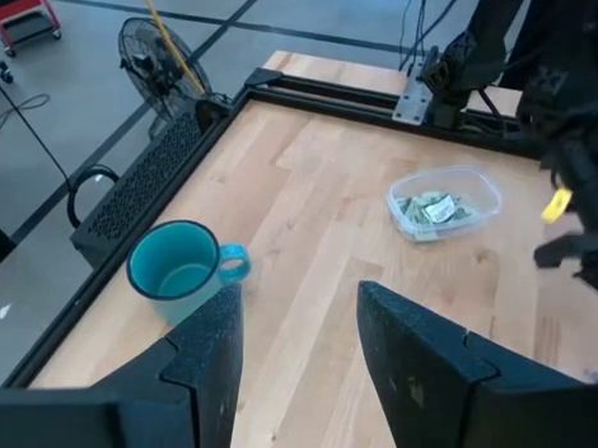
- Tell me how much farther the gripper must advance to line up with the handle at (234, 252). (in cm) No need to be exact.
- Around 37 centimeters.
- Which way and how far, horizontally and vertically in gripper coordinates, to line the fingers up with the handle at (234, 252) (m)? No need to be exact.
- 0.04 meters left, 0.15 meters down.
